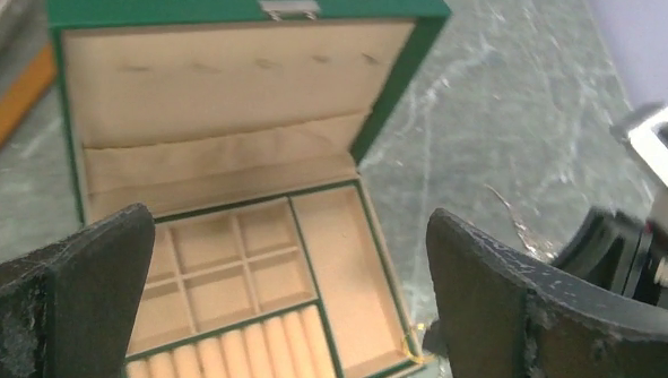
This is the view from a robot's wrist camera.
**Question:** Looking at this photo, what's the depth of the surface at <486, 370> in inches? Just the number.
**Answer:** 4.1

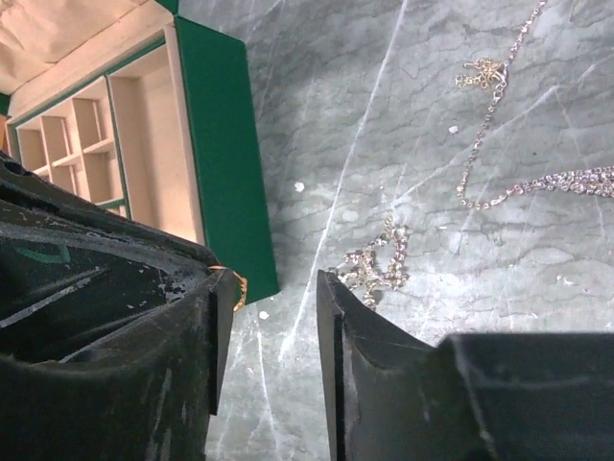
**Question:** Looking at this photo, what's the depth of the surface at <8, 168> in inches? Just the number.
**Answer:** 5.7

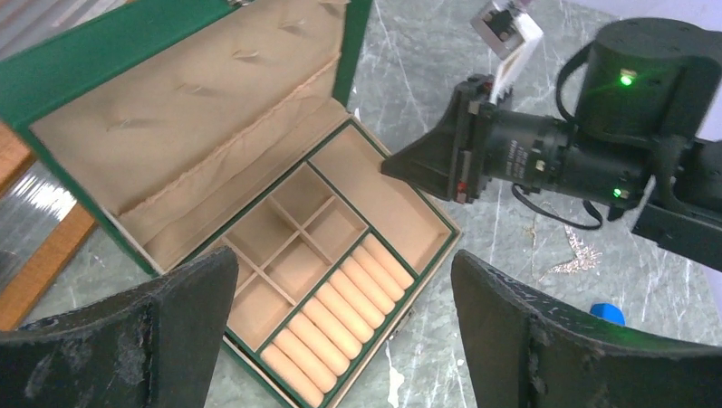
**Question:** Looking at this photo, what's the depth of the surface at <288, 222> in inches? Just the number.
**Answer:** 13.2

